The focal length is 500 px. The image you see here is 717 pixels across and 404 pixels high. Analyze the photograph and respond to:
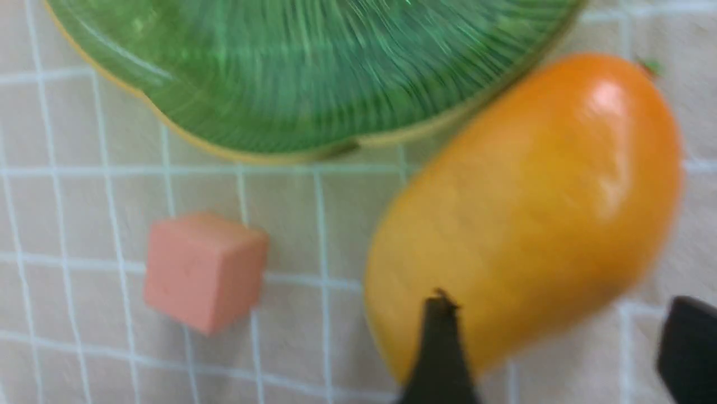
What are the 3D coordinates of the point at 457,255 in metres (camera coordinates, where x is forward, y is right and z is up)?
(0.147, 0.028, -0.014)

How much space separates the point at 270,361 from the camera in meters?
0.248

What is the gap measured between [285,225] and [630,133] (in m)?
0.151

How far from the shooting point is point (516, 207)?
0.455 feet

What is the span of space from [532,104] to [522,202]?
0.096ft

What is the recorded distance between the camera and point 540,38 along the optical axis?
165mm

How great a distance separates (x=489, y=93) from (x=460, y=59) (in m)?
0.019

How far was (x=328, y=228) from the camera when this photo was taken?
0.749ft

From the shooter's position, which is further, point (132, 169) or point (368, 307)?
point (132, 169)

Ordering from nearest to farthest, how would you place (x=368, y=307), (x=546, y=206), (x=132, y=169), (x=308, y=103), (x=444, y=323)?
1. (x=444, y=323)
2. (x=546, y=206)
3. (x=368, y=307)
4. (x=308, y=103)
5. (x=132, y=169)

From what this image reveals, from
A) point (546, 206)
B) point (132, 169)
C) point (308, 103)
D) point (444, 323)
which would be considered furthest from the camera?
point (132, 169)

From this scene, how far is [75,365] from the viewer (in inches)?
12.13

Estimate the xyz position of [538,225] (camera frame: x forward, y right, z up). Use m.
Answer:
(0.137, 0.048, -0.005)

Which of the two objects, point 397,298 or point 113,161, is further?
point 113,161

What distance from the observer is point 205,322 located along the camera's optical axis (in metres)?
0.217

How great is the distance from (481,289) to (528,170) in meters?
0.036

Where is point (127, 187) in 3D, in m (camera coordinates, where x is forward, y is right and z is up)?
(0.274, -0.126, 0.011)

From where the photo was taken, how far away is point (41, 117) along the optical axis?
293 millimetres

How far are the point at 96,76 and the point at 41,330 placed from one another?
0.540 feet

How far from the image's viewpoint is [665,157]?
139mm

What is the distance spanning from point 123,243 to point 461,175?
8.23 inches

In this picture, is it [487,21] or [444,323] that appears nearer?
[444,323]

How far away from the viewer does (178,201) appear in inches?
10.28
